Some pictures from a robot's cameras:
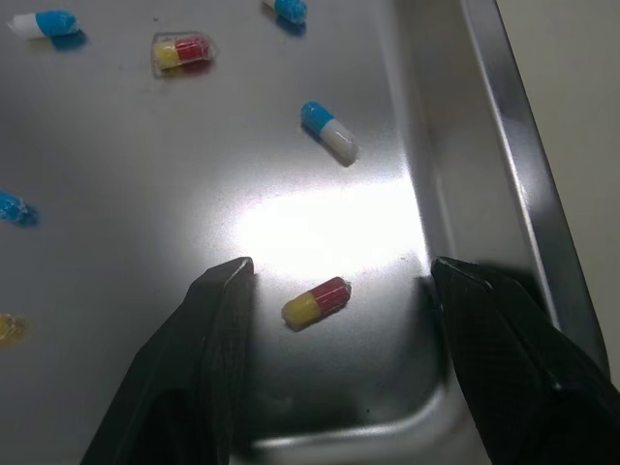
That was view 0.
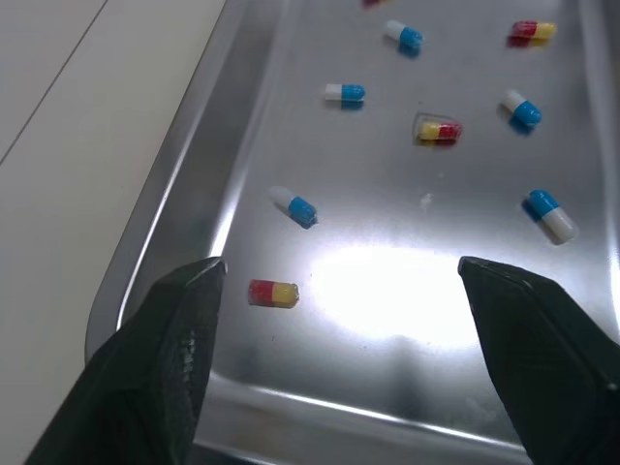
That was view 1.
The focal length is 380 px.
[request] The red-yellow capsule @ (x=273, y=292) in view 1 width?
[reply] The real width of the red-yellow capsule @ (x=273, y=292) in view 1 is roughly 10 mm.
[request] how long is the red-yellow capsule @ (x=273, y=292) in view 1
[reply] At its longest, the red-yellow capsule @ (x=273, y=292) in view 1 measures roughly 21 mm.
